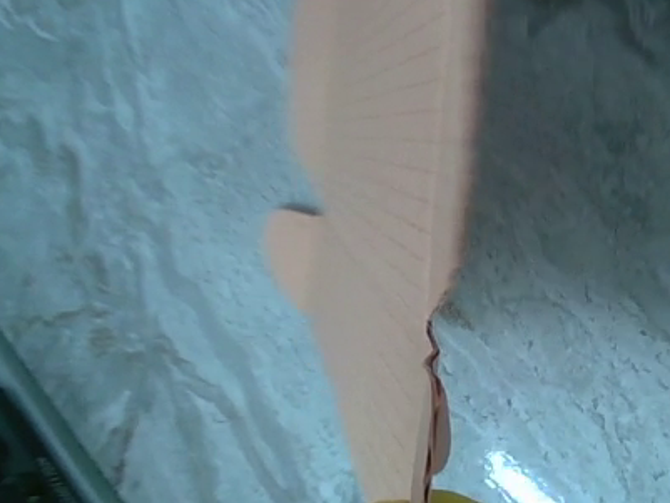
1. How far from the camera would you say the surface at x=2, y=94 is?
44.4 centimeters
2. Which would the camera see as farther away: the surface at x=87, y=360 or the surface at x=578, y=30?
The surface at x=87, y=360
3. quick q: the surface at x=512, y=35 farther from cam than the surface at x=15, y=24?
No
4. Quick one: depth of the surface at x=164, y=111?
31.7 centimeters
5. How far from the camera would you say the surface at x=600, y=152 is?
17.3 centimeters
